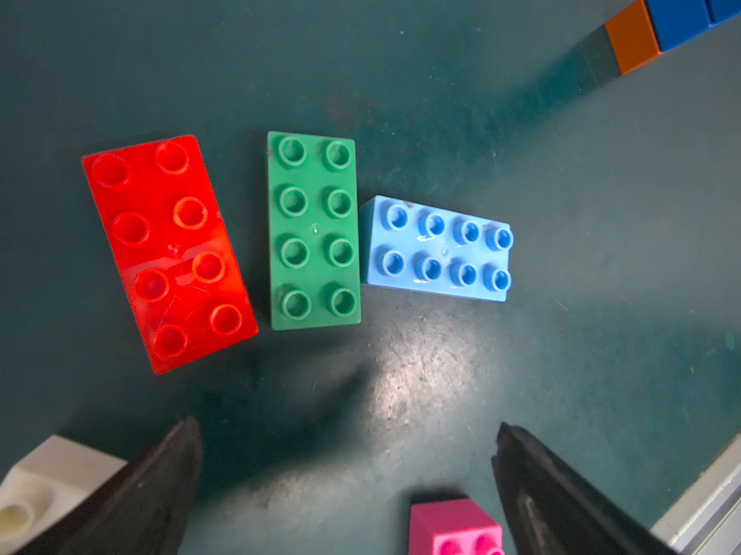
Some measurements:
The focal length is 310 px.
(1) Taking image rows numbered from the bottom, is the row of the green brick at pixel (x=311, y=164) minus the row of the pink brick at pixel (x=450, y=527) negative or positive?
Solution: positive
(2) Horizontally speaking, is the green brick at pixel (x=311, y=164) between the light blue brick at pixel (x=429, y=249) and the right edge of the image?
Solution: no
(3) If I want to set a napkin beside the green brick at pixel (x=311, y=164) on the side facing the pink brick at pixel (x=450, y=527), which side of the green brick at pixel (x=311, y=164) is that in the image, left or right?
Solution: right
